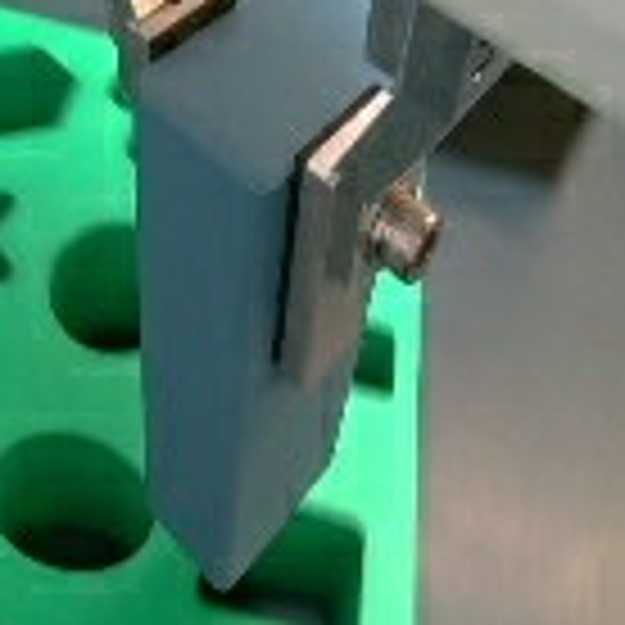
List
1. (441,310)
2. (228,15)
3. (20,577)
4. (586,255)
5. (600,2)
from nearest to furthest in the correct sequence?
(600,2) < (228,15) < (20,577) < (441,310) < (586,255)

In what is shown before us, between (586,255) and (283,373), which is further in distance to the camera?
(586,255)

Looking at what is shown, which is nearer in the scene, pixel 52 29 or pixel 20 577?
pixel 20 577

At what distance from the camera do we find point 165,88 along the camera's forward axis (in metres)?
0.12

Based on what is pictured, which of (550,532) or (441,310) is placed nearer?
(550,532)

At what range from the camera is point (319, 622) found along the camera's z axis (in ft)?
0.89

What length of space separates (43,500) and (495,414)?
8.25 inches

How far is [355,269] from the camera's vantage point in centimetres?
12.4

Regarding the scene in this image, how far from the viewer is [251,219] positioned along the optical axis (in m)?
0.12

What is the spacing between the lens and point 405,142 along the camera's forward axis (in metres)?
0.11

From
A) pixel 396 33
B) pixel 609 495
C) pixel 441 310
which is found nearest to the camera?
pixel 396 33

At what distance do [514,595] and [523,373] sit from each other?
0.307 feet

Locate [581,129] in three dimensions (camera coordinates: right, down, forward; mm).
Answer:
(145, -74, 425)

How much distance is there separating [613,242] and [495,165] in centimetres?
7.2

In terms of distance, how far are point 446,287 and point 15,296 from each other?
0.720ft

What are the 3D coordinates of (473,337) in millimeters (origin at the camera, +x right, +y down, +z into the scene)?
(79, 10, 371)

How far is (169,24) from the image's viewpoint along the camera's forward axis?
5.08 inches

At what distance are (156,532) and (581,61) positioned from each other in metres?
0.18

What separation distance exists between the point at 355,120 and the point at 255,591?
183 millimetres

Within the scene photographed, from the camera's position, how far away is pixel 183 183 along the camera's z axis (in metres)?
0.12

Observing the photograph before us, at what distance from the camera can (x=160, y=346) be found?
150 mm

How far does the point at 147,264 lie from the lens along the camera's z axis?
142mm

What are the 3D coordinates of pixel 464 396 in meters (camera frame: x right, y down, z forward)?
(0.071, 0.031, 0.350)
